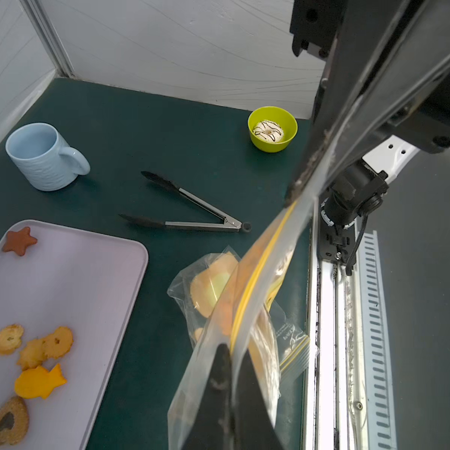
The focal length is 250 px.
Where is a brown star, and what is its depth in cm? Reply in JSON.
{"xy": [18, 241], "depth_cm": 44.8}
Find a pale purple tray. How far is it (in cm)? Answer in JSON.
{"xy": [70, 285], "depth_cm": 43.0}
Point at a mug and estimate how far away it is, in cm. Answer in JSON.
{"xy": [48, 161], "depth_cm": 46.7}
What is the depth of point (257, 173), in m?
0.559
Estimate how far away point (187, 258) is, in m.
0.463
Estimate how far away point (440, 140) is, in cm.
13.9
